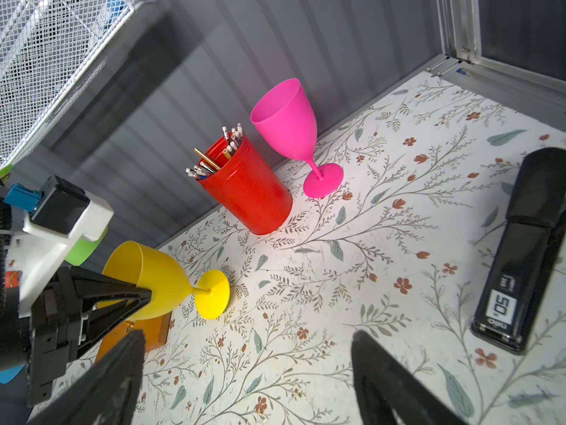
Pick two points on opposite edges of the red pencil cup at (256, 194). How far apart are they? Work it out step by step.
True span ≈ 18.2 cm
Edge pixels: (210, 148), (284, 221)
Apparent span = sqrt((284 - 210)^2 + (221 - 148)^2) = 104 px
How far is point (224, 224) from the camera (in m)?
0.55
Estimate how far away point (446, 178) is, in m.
0.30
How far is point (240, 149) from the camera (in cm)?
34.9
